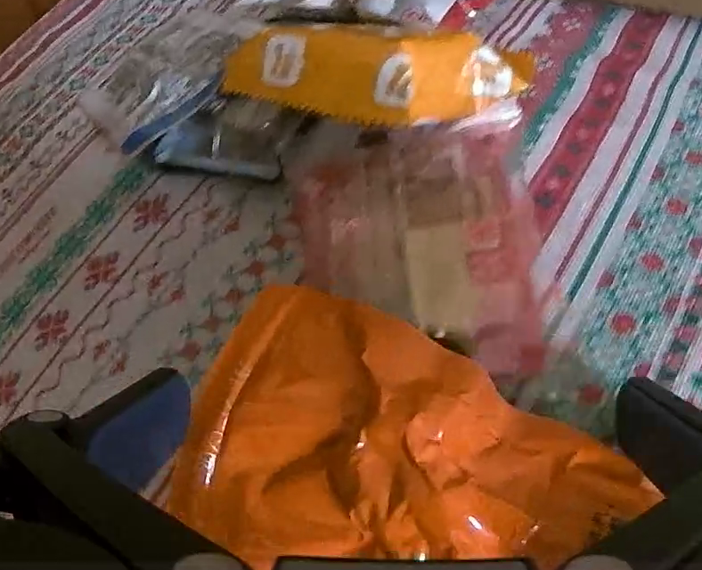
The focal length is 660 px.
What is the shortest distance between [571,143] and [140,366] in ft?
0.505

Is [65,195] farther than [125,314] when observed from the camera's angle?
Yes

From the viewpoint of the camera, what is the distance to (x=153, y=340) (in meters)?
0.203

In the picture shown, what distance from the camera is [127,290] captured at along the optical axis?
0.218 meters

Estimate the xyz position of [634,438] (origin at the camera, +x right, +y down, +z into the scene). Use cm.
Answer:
(5.3, 3.0, 11.5)

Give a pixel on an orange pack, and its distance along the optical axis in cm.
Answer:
[375, 74], 16.4 cm

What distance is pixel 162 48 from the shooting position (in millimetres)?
286

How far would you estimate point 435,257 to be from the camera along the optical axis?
163mm

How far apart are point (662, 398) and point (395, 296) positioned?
0.232 ft

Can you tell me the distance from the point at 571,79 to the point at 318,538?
0.177 metres

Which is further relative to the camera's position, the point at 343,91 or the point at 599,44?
the point at 599,44

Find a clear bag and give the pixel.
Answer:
[455,239]

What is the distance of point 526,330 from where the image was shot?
154 millimetres

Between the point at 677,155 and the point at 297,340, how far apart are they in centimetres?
13.3

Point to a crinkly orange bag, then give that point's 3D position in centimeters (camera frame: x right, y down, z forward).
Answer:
[393, 443], at (0.8, 3.1, 12.4)

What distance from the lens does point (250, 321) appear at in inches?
5.92

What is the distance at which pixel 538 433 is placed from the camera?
127mm

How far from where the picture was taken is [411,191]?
177 millimetres

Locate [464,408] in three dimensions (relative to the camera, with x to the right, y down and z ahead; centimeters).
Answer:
(2.2, 2.5, 12.8)
